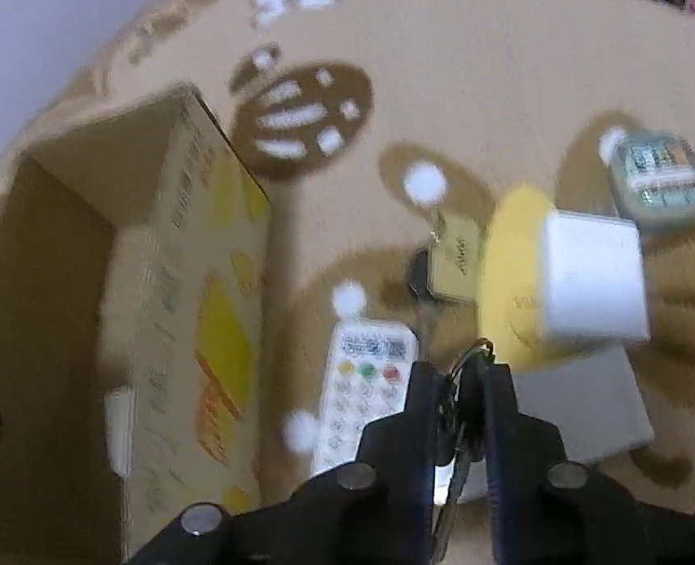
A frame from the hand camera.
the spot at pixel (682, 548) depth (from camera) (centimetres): 5.4
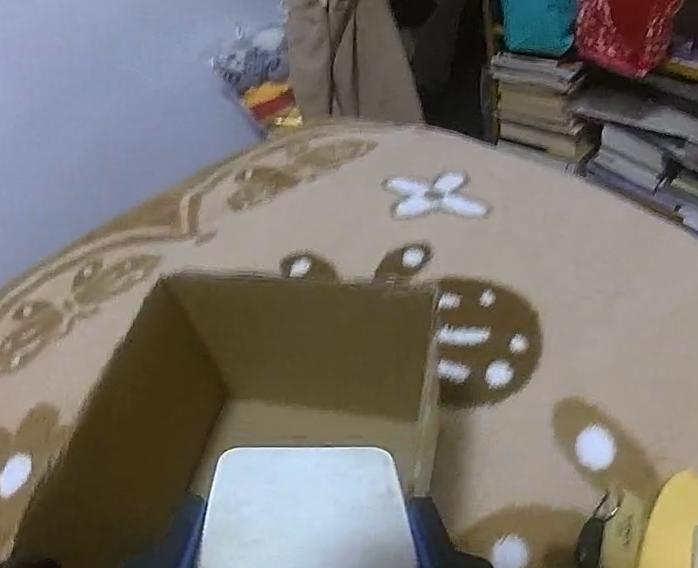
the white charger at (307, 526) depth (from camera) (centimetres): 9.9
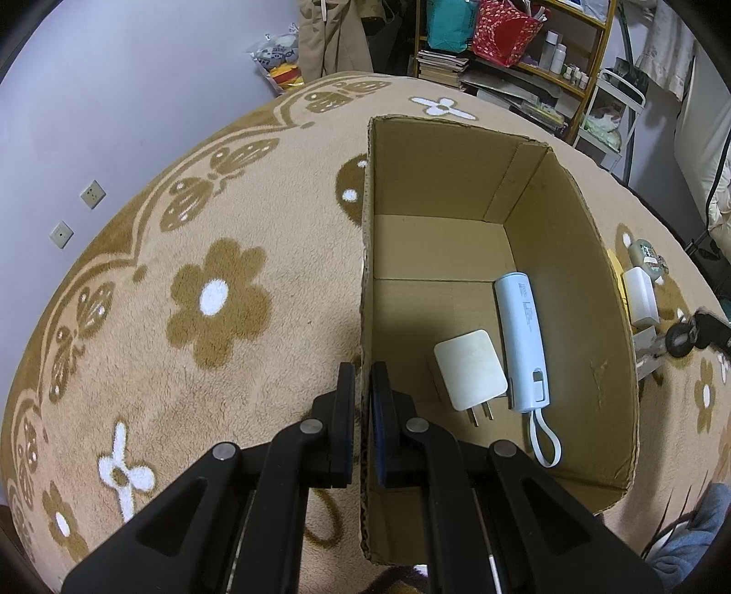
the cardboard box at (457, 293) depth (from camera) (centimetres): 22.6
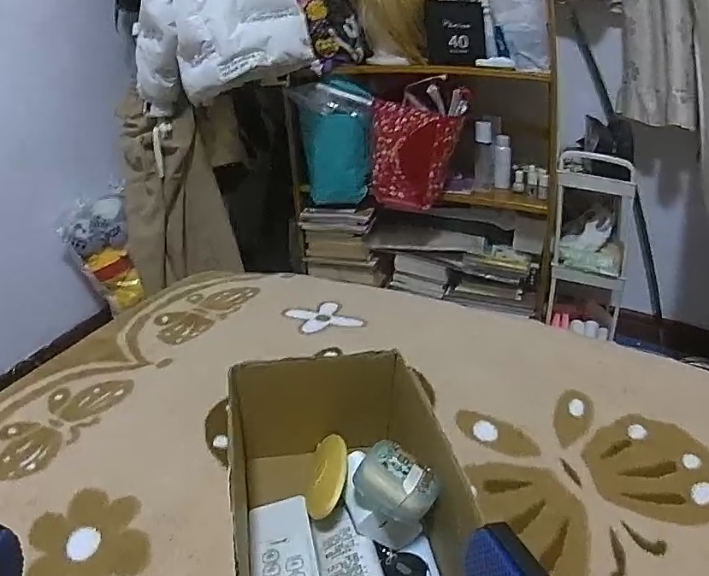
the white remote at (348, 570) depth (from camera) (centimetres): 30.7
